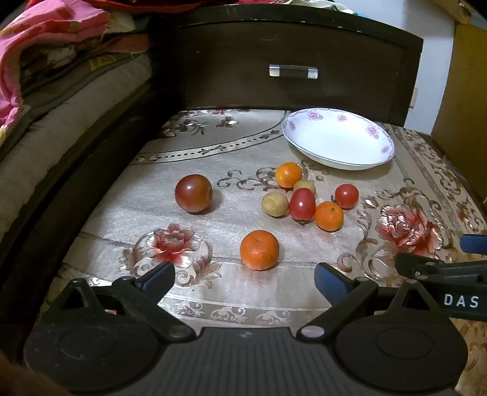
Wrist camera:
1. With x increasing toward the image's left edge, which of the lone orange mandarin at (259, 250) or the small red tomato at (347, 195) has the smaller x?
The small red tomato.
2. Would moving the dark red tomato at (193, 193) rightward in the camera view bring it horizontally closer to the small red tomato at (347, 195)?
Yes.
